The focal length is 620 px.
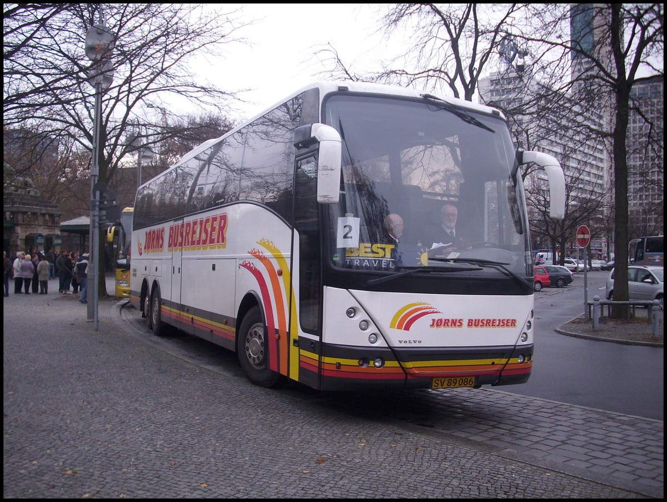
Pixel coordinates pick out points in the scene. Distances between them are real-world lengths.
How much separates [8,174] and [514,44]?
1461 centimetres

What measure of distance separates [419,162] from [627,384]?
5233mm

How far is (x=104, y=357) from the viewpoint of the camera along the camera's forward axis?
10.8 metres

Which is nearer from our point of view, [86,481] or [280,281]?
[86,481]

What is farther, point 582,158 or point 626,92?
point 582,158

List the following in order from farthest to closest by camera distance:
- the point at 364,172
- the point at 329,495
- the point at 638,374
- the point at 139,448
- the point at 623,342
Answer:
the point at 623,342 → the point at 638,374 → the point at 364,172 → the point at 139,448 → the point at 329,495

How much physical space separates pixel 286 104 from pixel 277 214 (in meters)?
1.45

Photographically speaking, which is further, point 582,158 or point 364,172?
point 582,158

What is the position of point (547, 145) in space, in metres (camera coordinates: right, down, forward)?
(7.13, -3.52, 20.69)

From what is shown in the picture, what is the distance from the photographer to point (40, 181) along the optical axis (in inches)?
1422

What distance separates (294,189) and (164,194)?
781 centimetres

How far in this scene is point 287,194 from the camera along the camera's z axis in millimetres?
7719

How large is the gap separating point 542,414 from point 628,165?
14.1m

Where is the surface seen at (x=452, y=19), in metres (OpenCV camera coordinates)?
(3.64, -7.07, 18.95)

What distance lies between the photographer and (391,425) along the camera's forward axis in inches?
269

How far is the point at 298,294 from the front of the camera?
7227 millimetres

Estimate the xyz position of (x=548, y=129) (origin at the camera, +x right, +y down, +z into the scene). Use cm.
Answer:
(591, -335, 1705)

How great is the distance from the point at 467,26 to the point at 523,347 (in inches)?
576

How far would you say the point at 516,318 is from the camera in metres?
7.08

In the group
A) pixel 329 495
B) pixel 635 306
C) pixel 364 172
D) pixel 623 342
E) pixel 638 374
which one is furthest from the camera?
pixel 635 306

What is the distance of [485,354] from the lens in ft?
22.5

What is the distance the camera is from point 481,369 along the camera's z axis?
6848mm

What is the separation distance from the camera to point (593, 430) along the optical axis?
6.80 m
